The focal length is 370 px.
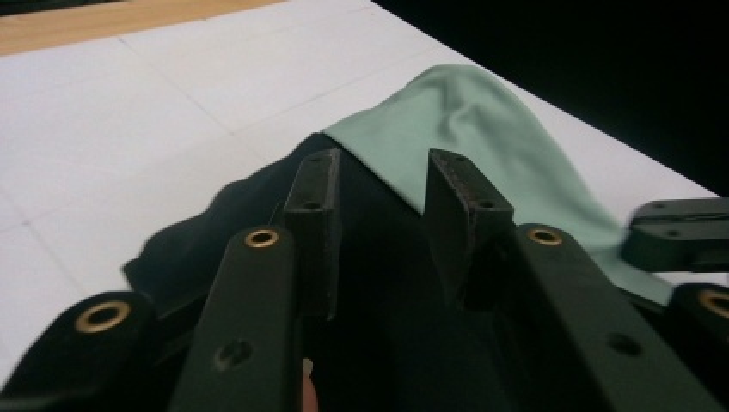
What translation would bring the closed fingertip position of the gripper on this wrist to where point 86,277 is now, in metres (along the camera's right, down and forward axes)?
(-0.135, 0.038, 0.065)

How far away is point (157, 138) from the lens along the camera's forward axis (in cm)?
23.9

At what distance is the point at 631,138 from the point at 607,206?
156 mm

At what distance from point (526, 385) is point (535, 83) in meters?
0.443

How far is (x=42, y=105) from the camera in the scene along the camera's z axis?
23.6 centimetres

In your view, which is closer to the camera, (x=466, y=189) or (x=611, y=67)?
(x=466, y=189)

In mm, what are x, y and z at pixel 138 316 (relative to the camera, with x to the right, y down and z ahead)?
(-34, 17, 56)

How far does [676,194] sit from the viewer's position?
314mm

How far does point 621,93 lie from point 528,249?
41.5 cm

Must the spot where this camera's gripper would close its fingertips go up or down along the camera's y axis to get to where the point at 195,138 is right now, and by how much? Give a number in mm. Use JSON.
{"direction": "up", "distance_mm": 41}

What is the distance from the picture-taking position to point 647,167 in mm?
333

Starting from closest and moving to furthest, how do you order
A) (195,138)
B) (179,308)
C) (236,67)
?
(179,308)
(195,138)
(236,67)

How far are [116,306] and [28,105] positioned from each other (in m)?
0.259

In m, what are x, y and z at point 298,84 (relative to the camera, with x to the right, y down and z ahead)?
(-0.056, -0.102, 0.314)

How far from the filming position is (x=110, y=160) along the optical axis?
220 mm

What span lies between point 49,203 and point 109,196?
0.088 ft

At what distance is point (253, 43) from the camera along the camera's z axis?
0.342m

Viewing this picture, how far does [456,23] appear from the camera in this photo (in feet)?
1.523

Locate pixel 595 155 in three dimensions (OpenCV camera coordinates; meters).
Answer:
(0.206, -0.046, 0.332)

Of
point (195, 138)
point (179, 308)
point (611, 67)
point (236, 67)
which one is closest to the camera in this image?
point (179, 308)

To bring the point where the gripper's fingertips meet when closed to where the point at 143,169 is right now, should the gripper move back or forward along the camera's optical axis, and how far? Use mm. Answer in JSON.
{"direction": "forward", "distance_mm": 113}

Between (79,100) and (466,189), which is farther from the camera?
(79,100)

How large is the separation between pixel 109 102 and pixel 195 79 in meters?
0.062

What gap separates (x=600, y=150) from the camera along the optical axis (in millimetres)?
339

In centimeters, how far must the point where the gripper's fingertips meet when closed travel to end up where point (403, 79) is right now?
27.6

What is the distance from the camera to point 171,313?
0.062 m

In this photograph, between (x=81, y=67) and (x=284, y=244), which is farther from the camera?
(x=81, y=67)
